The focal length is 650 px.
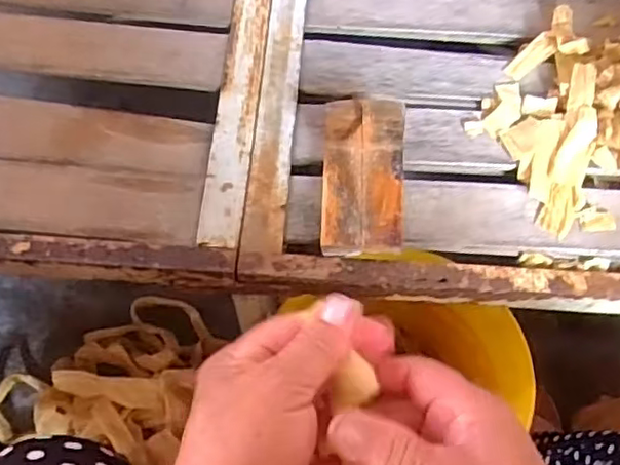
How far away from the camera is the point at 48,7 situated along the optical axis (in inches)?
24.70

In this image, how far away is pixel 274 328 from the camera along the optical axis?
0.301m

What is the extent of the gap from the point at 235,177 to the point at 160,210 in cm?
6.6

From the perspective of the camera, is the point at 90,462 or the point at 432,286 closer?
the point at 90,462

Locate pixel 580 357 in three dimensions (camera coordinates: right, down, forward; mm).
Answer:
(371, 172, 879)

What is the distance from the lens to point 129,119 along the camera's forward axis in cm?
57.9

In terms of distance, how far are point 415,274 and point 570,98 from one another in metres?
0.205

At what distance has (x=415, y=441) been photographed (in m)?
0.266

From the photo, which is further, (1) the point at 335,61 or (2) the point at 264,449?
(1) the point at 335,61

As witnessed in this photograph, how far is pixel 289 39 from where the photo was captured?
1.967 feet

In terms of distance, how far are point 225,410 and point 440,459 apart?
8.9 centimetres

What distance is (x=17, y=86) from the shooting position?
97.7 centimetres

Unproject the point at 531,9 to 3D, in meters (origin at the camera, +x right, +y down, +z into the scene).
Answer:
(0.211, -0.212, 0.615)

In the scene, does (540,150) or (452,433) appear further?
(540,150)

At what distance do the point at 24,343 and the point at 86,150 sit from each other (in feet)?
1.312

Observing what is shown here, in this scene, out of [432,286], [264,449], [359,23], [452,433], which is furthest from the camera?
[359,23]

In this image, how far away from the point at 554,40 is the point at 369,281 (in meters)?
0.280

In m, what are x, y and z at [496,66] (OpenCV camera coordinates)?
(0.166, -0.149, 0.577)

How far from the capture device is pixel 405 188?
53.0 cm

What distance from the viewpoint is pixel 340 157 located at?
0.522 m

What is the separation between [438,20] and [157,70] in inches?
10.43

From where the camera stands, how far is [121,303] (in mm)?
888

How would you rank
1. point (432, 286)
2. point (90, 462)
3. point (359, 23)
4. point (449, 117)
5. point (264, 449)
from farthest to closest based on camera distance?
point (359, 23), point (449, 117), point (432, 286), point (90, 462), point (264, 449)
